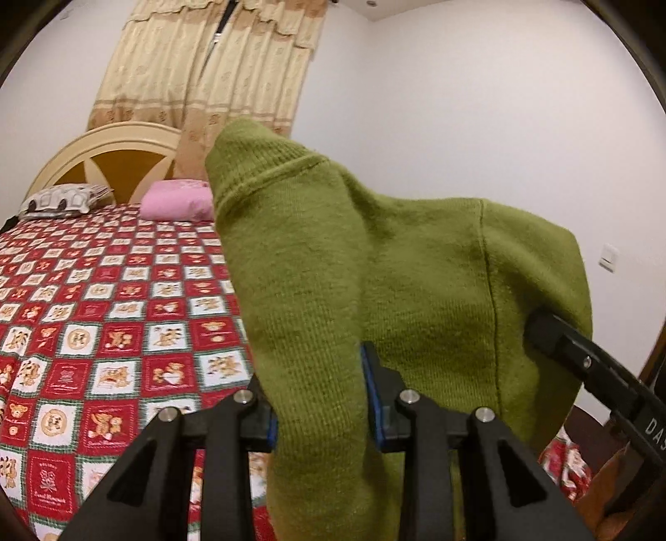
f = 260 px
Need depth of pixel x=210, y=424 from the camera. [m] 0.06
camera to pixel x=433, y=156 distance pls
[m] 1.24
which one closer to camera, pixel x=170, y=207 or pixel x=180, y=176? pixel x=170, y=207
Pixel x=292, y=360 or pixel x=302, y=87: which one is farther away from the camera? pixel x=302, y=87
